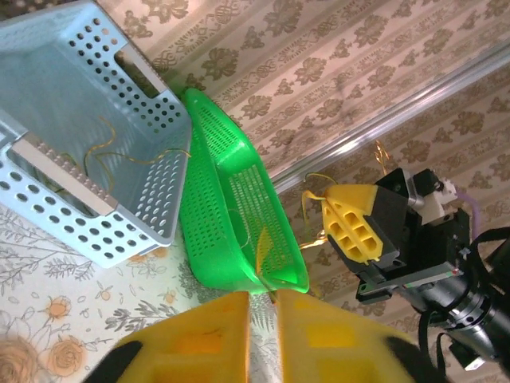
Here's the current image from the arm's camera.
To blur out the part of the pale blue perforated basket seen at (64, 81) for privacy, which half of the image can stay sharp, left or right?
Right.
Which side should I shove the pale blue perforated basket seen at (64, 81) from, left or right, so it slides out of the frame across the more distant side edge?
Left.
